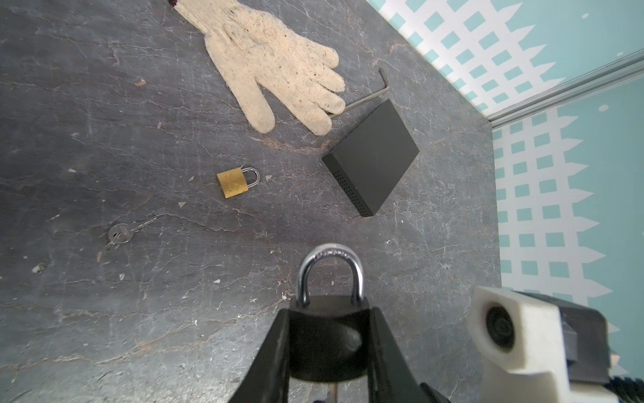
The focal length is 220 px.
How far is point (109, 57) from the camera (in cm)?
20.0
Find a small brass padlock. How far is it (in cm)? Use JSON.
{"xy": [233, 183], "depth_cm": 22.8}
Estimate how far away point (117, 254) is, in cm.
18.2
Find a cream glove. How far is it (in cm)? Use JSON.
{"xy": [258, 52], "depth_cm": 27.0}
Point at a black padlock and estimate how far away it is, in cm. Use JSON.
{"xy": [329, 319], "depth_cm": 7.9}
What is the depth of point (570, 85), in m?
0.533
